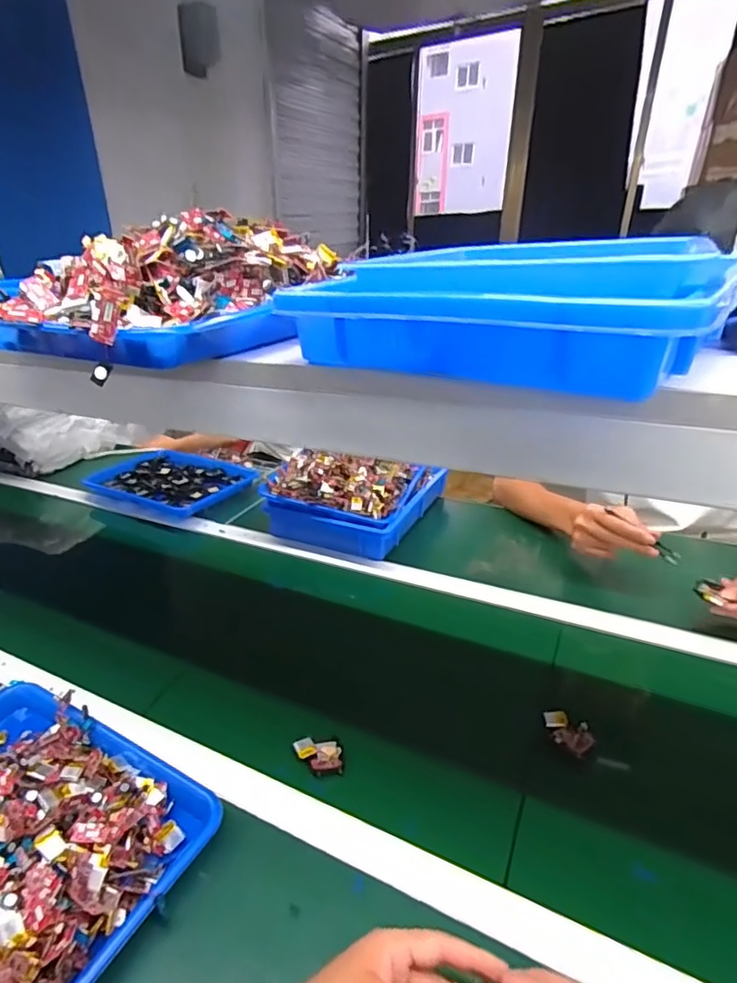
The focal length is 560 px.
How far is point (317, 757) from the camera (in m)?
0.584
